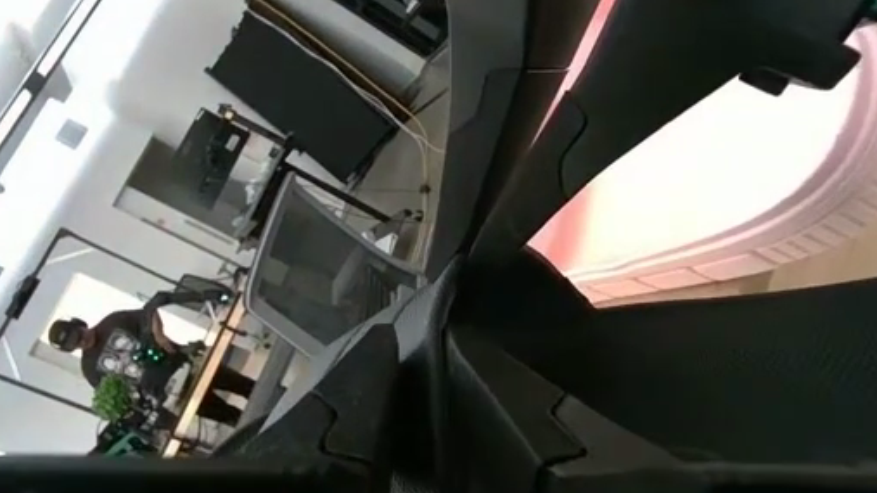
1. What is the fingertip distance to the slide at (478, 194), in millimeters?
Approximately 32mm.
